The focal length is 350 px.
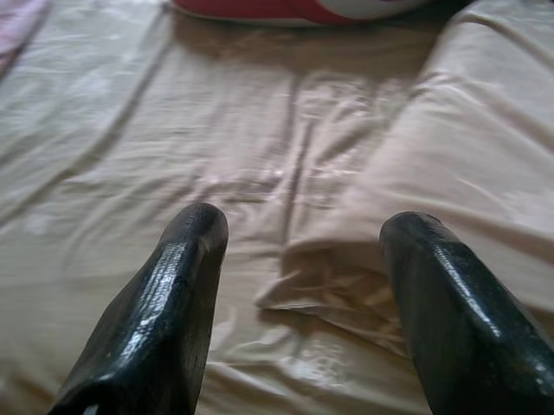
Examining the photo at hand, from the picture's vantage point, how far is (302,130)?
545 mm

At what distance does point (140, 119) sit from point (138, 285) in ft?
1.872

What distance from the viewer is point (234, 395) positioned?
345 millimetres

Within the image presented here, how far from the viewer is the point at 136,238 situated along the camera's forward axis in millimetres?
444

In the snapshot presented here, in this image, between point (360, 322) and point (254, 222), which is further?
point (254, 222)

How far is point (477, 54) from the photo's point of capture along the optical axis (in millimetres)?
479

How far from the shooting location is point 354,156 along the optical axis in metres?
0.510

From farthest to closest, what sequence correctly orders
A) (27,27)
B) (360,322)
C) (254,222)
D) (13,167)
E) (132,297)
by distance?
(27,27) > (13,167) > (254,222) > (360,322) > (132,297)

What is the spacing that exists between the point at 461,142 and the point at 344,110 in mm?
234

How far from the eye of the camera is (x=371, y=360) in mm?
346

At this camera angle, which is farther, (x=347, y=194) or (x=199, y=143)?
(x=199, y=143)

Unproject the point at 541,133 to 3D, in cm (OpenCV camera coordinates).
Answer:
(28.4, -7.9, 36.8)

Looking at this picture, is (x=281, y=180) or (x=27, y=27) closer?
(x=281, y=180)

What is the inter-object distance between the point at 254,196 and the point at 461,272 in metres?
0.412

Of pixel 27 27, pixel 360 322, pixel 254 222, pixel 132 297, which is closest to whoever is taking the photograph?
pixel 132 297

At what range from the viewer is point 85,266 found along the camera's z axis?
1.390ft

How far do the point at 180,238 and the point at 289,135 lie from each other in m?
0.482

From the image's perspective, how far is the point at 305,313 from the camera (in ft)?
1.232

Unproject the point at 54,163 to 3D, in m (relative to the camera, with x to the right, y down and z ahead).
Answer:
(-0.335, -0.066, 0.522)

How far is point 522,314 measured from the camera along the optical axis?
0.059m

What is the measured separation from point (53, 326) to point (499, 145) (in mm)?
524

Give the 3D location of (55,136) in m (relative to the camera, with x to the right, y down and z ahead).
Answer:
(-0.355, -0.114, 0.556)

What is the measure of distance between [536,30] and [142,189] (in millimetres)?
599
